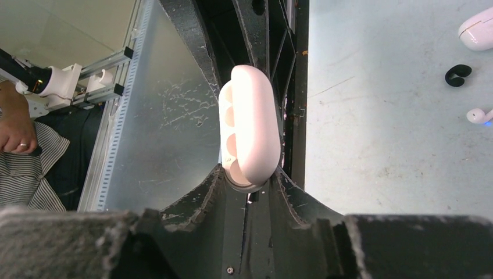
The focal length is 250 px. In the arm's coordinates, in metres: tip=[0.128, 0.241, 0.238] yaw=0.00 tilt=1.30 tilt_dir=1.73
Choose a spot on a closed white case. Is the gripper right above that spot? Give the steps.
Closed white case: at (477, 29)
Where the gripper would land: (247, 169)
Offset right in the image ≈ 0.192 m
Offset up in the image ≈ 0.188 m
Image right, in the arm's axes = (cos(yaw), sin(yaw)) = (cos(0.00), sin(0.00)) = (1.000, 0.000)
Image up, in the arm's axes = (-sin(yaw), cos(yaw)) = (0.000, 1.000)
Move = offset right · image right + offset up · image up = 0.192 · (1.000, 0.000) + 0.188 · (0.000, 1.000) = (0.192, 0.188) m
New position = tip + move = (0.128, 0.241) + (0.192, 0.188) = (0.320, 0.429) m
Length of the move = √(0.192² + 0.188²) = 0.269 m
Lined up (within 0.02 m)? 0.269 ≥ 0.02, so no
